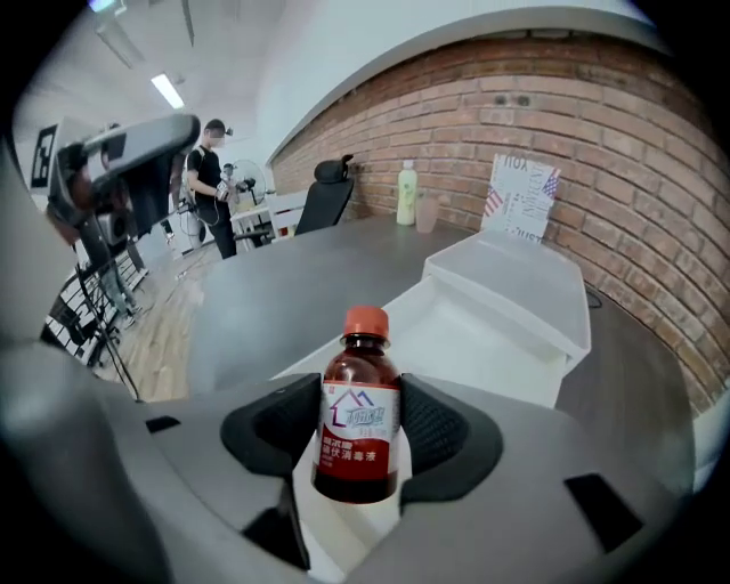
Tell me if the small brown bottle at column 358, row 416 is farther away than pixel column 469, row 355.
Nope
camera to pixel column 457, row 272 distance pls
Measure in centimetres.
18.5 centimetres
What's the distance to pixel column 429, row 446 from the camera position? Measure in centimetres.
6.1 centimetres
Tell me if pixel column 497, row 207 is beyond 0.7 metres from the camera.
Nope
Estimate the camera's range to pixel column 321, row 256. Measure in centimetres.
44.8 centimetres
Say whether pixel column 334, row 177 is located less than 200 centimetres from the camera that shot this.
Yep
